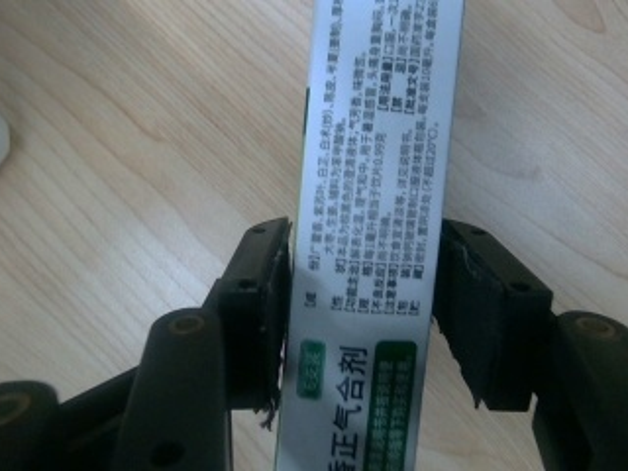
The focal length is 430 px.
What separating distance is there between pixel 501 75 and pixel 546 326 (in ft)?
0.42

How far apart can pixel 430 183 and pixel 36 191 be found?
16.4 centimetres

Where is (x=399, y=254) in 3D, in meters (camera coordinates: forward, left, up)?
(0.080, -0.016, -0.004)

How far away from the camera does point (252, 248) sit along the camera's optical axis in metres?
0.09

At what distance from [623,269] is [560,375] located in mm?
140

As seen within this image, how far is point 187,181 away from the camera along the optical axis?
6.77 inches

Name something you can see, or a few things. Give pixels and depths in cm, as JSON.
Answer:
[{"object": "box", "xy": [373, 187], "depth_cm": 8.0}]

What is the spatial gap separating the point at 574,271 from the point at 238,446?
15.7 centimetres

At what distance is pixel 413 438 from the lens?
0.270 feet

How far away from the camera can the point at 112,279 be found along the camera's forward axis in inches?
6.91

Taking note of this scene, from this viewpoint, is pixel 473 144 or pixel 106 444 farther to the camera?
pixel 473 144

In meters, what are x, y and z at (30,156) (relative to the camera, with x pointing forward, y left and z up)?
(0.172, 0.114, 0.032)

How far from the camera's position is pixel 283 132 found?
0.558 ft

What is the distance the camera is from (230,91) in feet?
0.56

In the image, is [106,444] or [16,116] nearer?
[106,444]

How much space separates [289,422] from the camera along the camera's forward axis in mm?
82

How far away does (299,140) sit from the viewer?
0.558ft
